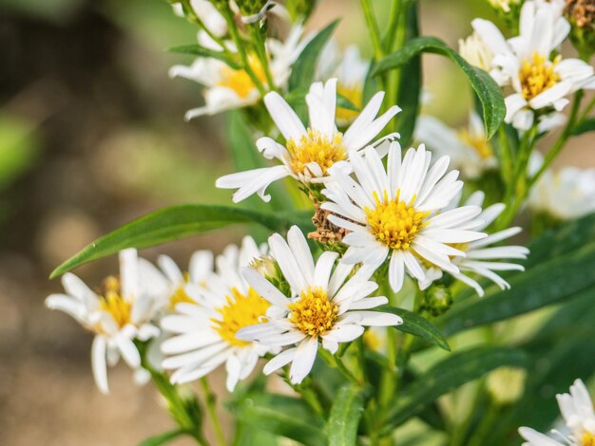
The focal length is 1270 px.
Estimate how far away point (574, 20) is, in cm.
19.6
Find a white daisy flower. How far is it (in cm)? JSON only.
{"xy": [309, 141], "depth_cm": 18.0}
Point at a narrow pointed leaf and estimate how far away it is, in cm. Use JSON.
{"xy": [450, 380], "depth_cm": 19.7}
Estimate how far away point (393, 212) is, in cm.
17.4
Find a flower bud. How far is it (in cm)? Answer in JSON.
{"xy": [271, 272], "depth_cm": 17.7}
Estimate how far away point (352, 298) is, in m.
0.17
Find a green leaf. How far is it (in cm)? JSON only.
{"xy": [178, 229], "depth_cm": 18.7}
